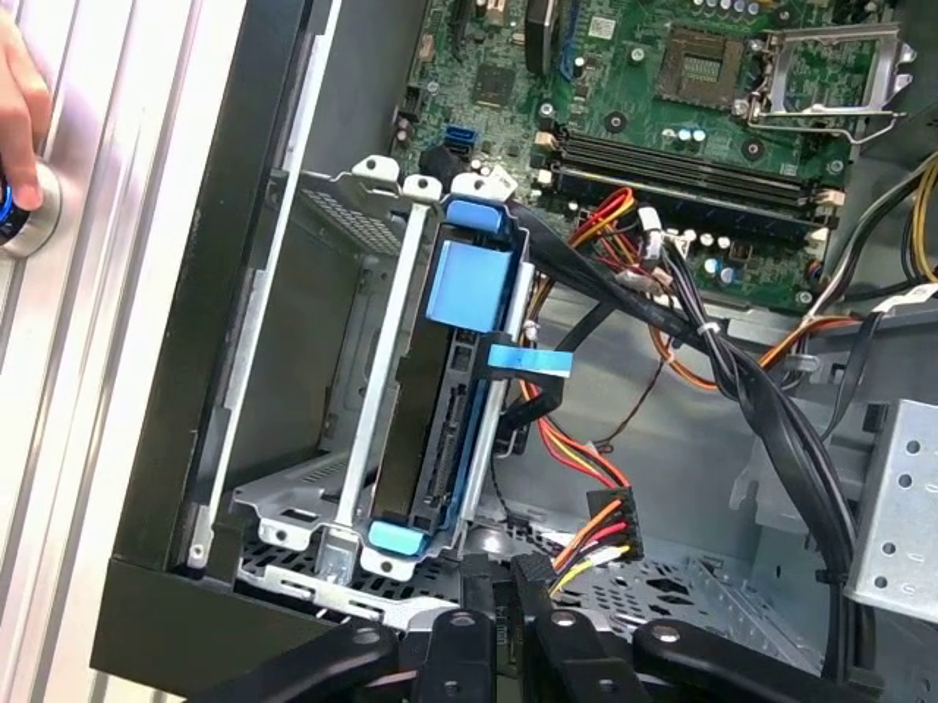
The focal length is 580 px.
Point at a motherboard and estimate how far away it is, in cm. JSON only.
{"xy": [581, 95], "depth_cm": 32.3}
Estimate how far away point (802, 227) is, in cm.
28.4
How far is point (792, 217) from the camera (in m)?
0.30
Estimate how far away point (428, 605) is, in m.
0.17
